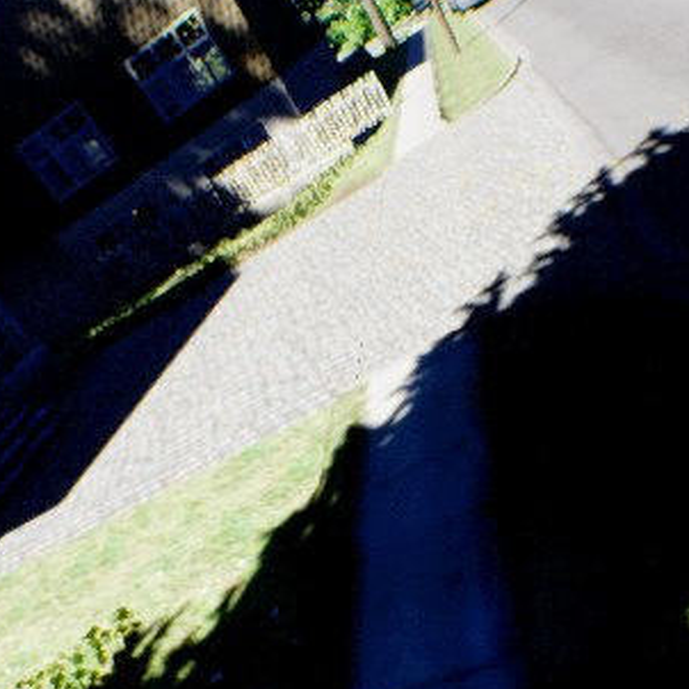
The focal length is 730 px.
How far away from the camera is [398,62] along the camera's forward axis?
126 feet

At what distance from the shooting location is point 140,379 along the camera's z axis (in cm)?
1436

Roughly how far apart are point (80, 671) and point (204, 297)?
11.9 meters

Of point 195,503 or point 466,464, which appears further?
point 195,503

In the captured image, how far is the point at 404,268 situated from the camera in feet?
34.6

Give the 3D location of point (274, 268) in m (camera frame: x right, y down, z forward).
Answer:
(-1.35, -1.39, 15.66)

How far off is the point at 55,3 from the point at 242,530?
23860mm

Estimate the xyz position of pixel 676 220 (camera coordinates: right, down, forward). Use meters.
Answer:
(3.11, -1.10, 7.02)

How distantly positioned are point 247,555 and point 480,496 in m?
2.43

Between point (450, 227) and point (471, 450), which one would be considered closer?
point (471, 450)

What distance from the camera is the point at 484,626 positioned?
3.86 metres

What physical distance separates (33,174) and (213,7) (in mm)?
8573

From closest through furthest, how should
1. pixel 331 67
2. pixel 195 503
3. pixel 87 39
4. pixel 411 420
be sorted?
pixel 411 420 → pixel 195 503 → pixel 87 39 → pixel 331 67

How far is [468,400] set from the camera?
243 inches

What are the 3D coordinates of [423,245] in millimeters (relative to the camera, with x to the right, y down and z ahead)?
(1167, -1307, 10908)

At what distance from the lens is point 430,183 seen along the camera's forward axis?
13719mm

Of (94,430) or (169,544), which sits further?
(94,430)

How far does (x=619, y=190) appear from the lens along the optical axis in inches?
331

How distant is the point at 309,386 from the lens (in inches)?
351

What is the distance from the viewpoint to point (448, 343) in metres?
7.40

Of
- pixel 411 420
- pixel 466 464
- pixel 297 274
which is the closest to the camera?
pixel 466 464

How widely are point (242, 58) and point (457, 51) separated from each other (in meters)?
6.86

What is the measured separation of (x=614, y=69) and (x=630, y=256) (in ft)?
23.8
